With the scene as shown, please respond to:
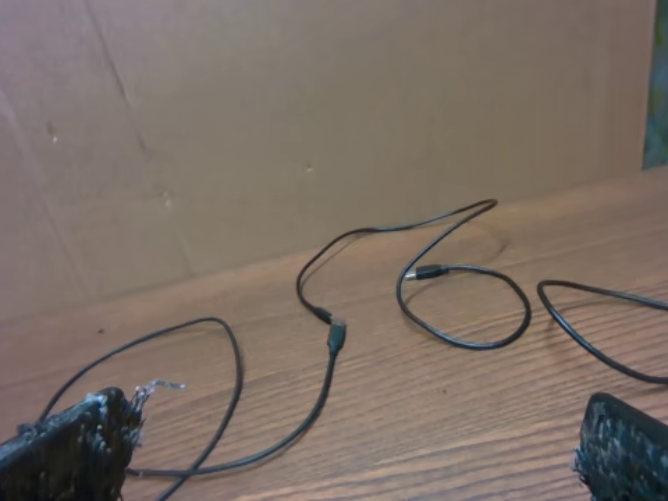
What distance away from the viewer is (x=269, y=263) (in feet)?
2.079

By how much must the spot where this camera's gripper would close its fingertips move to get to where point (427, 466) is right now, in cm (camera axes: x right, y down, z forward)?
(5.5, 10.5, 19.3)

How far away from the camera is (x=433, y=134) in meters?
0.588

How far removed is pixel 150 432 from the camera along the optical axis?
38.4cm

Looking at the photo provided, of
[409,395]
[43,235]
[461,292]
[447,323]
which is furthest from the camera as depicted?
[43,235]

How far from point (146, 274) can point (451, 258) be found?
420 mm

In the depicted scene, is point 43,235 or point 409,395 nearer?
point 409,395

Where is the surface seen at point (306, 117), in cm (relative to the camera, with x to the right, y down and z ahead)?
(-3.3, -16.8, 57.3)

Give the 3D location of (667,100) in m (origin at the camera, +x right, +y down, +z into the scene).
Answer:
(0.466, -0.209, 0.593)

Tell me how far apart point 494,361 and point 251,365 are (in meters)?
0.222

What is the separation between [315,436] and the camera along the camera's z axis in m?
0.336

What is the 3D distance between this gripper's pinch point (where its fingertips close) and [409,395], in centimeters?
27.0

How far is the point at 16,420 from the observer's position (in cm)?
44.3

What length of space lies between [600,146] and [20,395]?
76.4cm

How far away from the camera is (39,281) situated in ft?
2.121

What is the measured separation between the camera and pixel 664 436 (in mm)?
70

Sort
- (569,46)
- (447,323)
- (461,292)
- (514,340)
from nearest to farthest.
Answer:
(514,340), (447,323), (461,292), (569,46)

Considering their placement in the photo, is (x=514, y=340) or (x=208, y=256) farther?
(x=208, y=256)

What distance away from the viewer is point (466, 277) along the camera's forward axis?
1.573ft

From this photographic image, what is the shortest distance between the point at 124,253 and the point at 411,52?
463 mm

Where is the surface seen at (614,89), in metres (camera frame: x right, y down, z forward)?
(0.376, -0.215, 0.574)

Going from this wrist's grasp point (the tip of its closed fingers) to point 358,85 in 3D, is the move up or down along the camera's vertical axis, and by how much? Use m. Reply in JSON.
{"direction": "up", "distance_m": 0.240}

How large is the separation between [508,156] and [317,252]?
0.295 metres

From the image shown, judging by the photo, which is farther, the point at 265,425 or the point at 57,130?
the point at 57,130

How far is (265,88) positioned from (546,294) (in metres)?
0.399

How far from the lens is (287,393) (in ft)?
1.266

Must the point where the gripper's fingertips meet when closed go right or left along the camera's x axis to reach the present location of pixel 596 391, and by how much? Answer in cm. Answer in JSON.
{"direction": "right", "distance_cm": 17.9}
